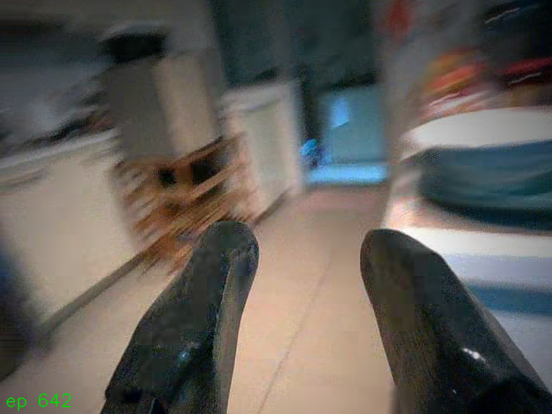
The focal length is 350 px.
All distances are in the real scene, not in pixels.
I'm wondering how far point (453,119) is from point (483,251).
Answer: 250 mm
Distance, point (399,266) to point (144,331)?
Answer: 55 mm
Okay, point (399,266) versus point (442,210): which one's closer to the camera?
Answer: point (399,266)
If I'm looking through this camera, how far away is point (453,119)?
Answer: 439 mm
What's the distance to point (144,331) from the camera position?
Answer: 61 mm
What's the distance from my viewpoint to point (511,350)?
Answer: 60 mm
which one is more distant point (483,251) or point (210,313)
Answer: point (483,251)
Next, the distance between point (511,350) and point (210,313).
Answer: 52 mm
